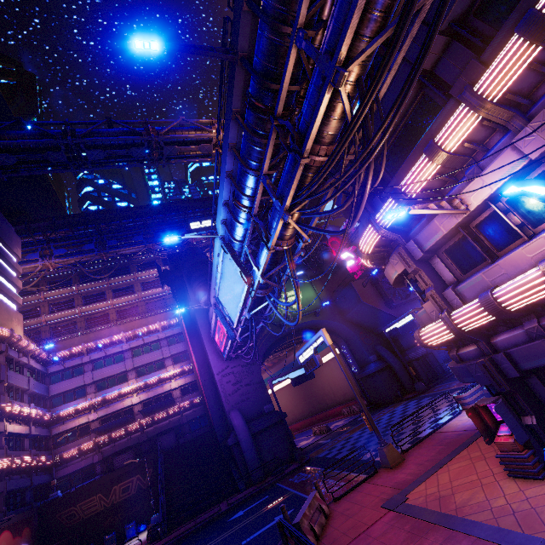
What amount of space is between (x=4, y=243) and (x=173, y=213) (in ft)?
86.8

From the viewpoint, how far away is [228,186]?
1447cm

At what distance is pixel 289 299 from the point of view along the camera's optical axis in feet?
113

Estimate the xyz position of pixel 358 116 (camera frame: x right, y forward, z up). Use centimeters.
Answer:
(220, 700, 401)

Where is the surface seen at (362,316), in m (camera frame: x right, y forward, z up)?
(11.09, 33.62, -5.41)

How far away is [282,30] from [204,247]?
179 ft

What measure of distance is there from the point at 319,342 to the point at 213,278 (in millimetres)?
10524

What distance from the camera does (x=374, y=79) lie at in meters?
6.52

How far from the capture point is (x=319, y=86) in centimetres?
778

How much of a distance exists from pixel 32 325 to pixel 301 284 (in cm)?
4482

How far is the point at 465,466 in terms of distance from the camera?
985 cm

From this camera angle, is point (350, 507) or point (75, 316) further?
point (75, 316)

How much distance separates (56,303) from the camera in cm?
4847

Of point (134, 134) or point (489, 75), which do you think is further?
point (134, 134)

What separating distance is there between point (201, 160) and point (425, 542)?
24.5 m

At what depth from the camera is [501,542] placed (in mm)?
5988

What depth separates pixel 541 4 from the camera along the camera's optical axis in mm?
5918

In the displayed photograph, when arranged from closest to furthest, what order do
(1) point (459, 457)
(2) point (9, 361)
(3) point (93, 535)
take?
(1) point (459, 457) < (3) point (93, 535) < (2) point (9, 361)

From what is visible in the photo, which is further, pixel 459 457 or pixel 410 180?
pixel 459 457

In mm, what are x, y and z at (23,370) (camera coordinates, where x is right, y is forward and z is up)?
(-28707, 31406, -11336)

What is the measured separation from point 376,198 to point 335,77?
5856mm

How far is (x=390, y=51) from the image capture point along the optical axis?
583 cm

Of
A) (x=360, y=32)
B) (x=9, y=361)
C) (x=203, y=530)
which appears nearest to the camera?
(x=360, y=32)
